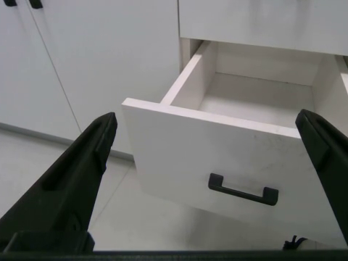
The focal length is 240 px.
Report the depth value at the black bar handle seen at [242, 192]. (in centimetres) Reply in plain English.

Maybe 34 cm.

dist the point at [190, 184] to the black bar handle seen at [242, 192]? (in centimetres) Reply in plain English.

Estimated: 9 cm.

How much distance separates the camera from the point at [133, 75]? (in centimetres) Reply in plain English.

Depth: 62 cm.

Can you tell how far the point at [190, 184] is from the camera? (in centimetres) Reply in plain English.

That's 38 cm.

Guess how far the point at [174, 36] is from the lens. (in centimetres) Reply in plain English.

Around 52 cm.

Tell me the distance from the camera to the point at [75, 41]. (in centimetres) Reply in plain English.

Approximately 61 cm.

